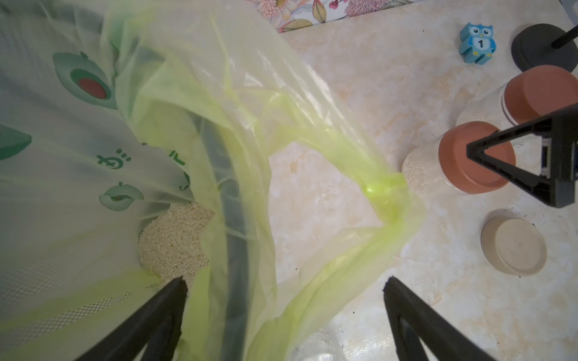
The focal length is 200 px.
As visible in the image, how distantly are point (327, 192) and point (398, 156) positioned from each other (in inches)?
5.48

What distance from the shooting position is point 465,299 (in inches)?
12.35

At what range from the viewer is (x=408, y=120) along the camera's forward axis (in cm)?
36.7

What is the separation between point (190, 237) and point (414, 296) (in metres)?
0.286

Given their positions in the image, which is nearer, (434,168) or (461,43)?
(434,168)

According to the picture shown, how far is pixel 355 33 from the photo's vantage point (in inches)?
15.78

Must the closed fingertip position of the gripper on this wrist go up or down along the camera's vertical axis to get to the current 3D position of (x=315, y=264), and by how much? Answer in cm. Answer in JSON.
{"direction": "down", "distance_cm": 8.1}

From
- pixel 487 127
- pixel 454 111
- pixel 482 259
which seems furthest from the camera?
pixel 454 111

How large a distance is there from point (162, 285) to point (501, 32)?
0.737 meters

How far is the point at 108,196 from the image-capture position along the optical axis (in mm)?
215

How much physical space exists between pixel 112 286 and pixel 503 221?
1.808 feet

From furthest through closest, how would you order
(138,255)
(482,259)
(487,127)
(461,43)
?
1. (461,43)
2. (482,259)
3. (138,255)
4. (487,127)

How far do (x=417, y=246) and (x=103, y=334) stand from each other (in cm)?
41.5

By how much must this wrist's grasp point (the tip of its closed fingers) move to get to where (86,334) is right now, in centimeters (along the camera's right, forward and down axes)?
(-18.6, 9.3, 8.8)

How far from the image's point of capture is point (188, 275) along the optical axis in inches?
11.02

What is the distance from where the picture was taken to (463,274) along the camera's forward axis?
32.0 cm

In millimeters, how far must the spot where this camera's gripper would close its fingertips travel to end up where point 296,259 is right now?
241

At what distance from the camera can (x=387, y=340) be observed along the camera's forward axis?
0.993 feet

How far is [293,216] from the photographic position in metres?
0.336

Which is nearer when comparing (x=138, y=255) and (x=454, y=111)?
(x=138, y=255)

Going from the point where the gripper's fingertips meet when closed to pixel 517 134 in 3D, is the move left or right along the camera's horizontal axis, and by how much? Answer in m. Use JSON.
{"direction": "right", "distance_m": 0.179}

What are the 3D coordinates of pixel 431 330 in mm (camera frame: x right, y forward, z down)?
(49, 68, 49)

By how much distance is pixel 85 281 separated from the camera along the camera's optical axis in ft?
0.685

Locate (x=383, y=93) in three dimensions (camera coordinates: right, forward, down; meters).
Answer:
(0.182, 0.377, -0.144)

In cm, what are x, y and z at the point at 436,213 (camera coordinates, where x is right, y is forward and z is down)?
(25.1, 33.7, 5.8)

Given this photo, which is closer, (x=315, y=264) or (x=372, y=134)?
(x=315, y=264)

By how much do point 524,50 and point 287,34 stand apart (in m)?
0.447
